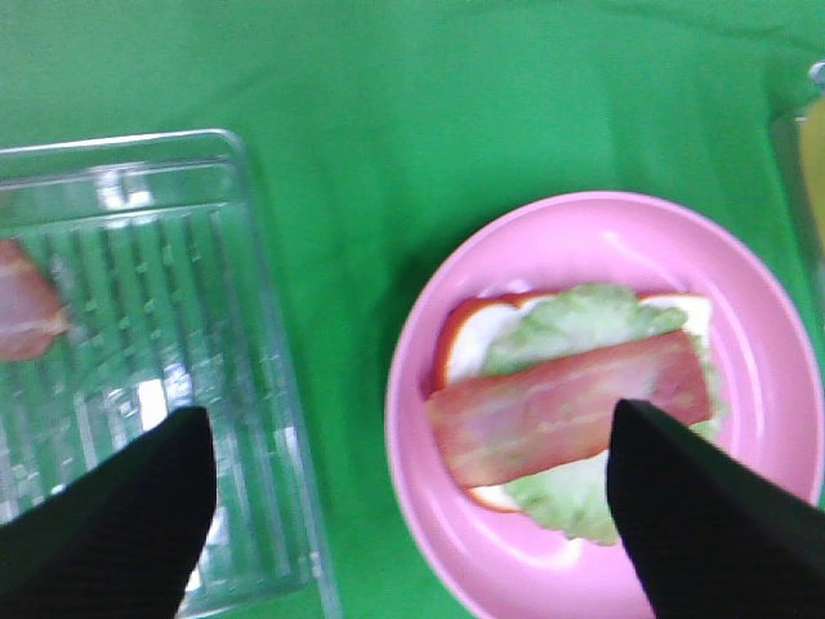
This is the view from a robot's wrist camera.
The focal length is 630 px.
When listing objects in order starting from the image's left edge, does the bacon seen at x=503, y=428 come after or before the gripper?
After.
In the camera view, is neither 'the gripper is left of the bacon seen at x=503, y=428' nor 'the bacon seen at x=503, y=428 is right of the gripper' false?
Yes.
